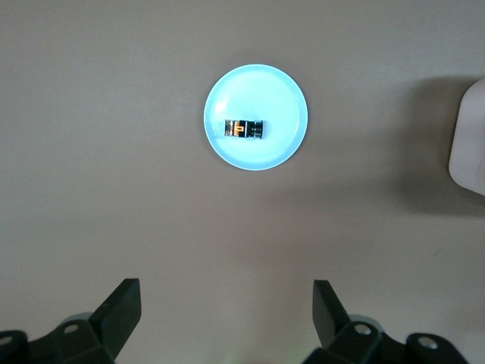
[request] In the left-right direction, how far is the light blue plate at <253, 92> from the fingers (centimeters)?
[reply] Just about 2.5cm to the right.
[request] how far ahead along the gripper direction is the light blue plate at <253, 92>
I need it in centimeters.
[reply] 38.2cm.
[request] Find the gripper-frame vertical offset from the pointing axis to the light blue plate at <253, 92>. I need it in centimeters.
[reply] Looks like 19.5cm up.
